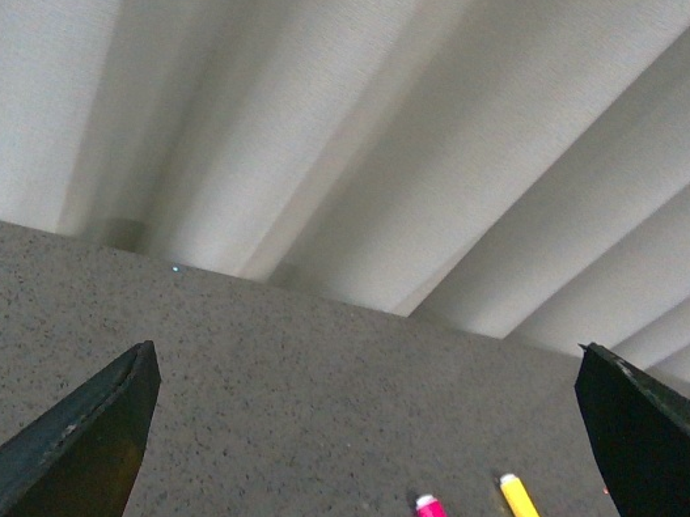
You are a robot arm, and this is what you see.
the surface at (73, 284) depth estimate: 0.324 metres
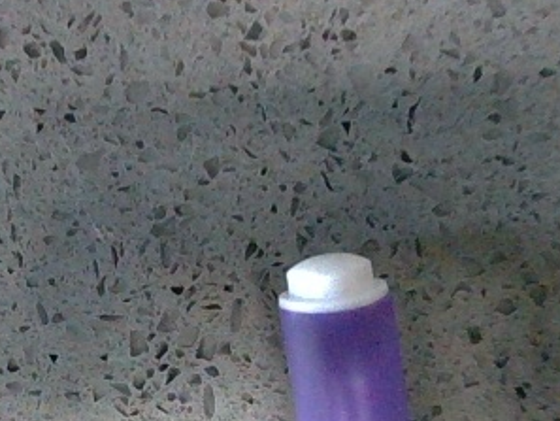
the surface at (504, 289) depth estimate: 0.111 metres
